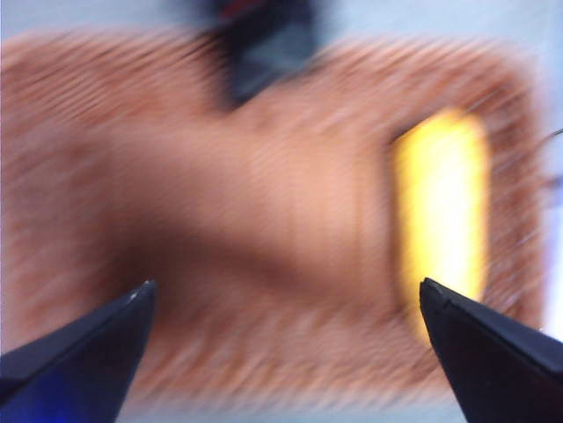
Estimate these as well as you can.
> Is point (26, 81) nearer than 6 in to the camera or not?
No.
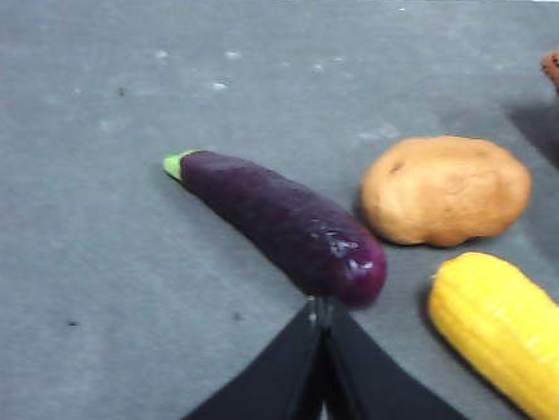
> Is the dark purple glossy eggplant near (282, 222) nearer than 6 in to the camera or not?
No.
